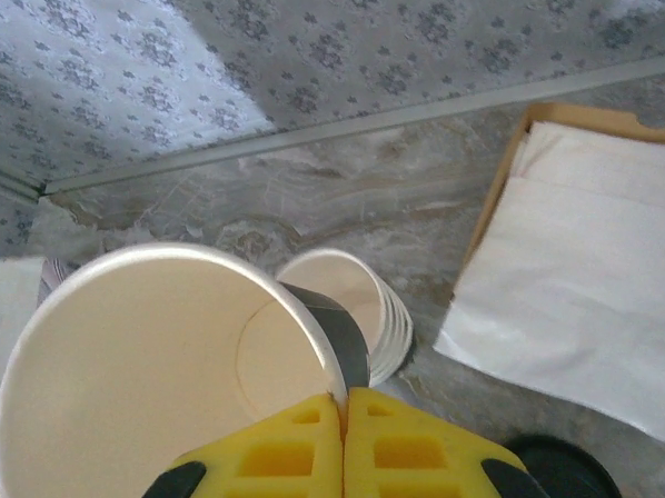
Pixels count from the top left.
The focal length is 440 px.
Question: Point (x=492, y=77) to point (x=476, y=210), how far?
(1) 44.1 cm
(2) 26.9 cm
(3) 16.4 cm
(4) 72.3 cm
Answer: (3) 16.4 cm

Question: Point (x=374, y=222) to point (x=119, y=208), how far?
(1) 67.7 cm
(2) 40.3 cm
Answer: (2) 40.3 cm

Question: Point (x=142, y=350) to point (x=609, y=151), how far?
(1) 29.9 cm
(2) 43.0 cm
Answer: (2) 43.0 cm

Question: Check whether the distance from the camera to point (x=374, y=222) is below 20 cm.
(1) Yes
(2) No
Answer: (2) No

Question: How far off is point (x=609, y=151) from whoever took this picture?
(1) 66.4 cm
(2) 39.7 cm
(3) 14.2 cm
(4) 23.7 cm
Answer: (2) 39.7 cm

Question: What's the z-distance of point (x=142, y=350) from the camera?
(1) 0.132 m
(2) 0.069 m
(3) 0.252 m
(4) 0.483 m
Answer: (1) 0.132 m

